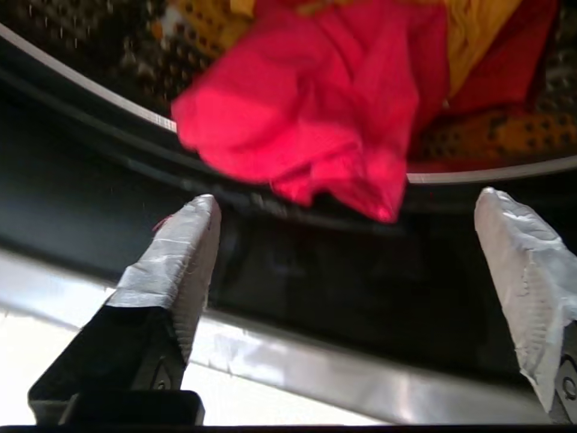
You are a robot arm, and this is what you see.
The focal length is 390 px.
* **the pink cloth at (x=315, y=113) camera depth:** 18 centimetres.
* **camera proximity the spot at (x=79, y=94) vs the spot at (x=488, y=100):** The spot at (x=79, y=94).
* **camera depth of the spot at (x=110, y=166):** 22 centimetres.
